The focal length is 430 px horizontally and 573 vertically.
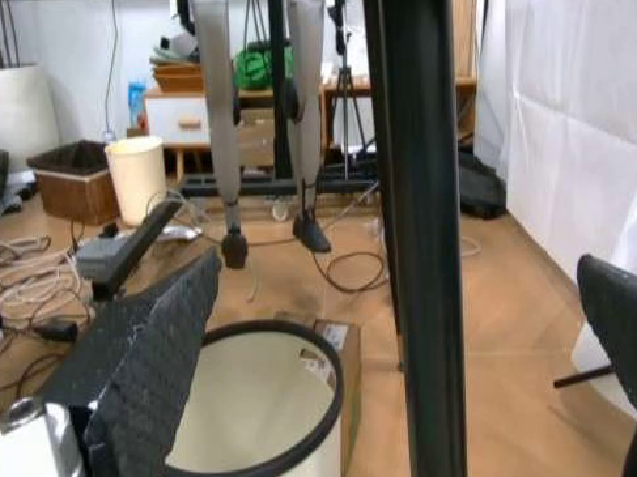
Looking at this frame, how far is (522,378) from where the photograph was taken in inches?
42.06

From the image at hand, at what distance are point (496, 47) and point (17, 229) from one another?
236.2 cm

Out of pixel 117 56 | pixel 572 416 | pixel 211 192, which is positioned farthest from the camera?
pixel 117 56

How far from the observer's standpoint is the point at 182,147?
241.2 centimetres

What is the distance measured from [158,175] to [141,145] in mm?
130

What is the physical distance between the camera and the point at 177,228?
195.4 centimetres

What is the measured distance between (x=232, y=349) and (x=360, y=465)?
0.49 m

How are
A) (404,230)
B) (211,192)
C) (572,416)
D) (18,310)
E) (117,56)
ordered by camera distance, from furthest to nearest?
(117,56) → (211,192) → (18,310) → (572,416) → (404,230)

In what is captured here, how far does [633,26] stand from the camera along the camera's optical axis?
988mm

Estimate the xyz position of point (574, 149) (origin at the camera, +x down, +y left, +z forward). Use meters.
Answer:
(-0.212, -0.809, 1.261)

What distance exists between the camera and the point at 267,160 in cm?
222.6

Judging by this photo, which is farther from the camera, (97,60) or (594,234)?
(97,60)

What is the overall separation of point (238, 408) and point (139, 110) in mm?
2304

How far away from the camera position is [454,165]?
0.27 metres

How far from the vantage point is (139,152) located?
1.97 m

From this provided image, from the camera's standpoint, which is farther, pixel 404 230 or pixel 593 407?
pixel 593 407

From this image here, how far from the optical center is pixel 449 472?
1.044 feet

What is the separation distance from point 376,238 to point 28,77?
1993 millimetres

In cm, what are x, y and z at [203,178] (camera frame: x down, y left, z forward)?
(-21.8, 55.1, 208.9)

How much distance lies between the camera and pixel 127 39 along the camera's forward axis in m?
2.62

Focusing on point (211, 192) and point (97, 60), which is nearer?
point (211, 192)

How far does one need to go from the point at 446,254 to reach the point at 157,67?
7.703ft

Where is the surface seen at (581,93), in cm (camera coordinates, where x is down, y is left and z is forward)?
(-33.3, -80.1, 121.9)
